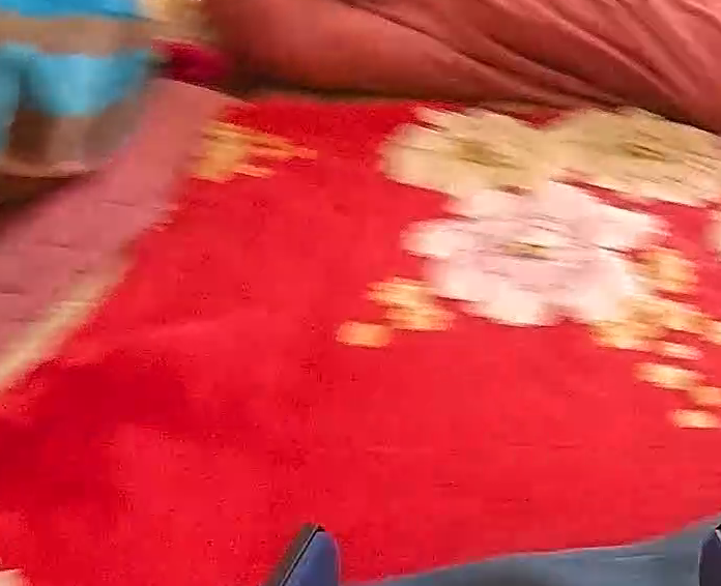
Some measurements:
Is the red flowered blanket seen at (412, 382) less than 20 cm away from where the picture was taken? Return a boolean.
false
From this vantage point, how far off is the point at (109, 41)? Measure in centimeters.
53.8
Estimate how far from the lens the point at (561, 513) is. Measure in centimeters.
24.7
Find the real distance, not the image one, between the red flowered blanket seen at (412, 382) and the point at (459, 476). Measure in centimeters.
6.5
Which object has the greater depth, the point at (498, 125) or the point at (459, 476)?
point at (498, 125)
